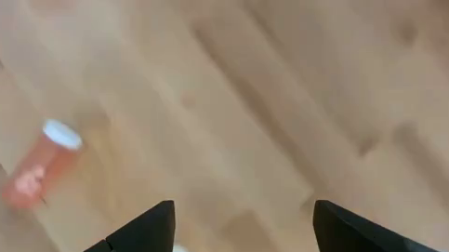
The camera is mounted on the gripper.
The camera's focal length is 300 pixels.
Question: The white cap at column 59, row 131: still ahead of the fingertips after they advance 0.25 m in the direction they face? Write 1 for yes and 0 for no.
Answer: 0

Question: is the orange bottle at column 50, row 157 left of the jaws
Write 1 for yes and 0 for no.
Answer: 1

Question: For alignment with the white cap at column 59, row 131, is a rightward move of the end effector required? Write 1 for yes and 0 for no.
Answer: 0

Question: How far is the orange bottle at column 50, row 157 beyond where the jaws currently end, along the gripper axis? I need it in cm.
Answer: 11 cm.

